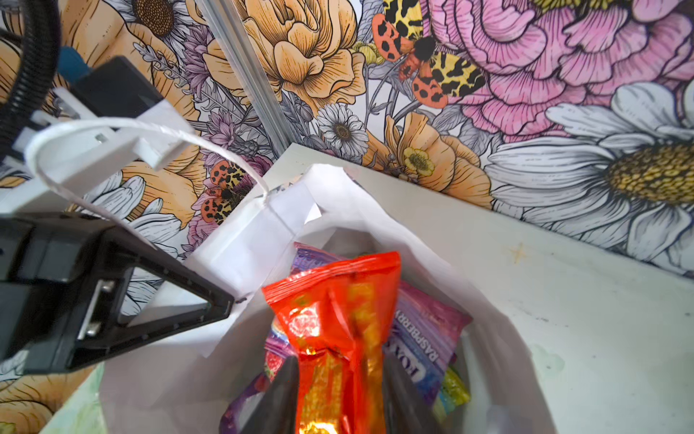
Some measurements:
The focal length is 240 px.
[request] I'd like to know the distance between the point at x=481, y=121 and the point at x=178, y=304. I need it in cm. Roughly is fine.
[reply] 37
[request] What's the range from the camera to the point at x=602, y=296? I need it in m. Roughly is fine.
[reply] 0.31
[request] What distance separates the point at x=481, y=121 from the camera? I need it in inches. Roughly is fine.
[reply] 12
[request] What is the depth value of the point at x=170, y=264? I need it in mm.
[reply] 150
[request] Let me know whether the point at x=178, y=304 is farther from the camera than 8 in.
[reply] no
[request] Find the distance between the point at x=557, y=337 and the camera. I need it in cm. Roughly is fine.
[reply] 30
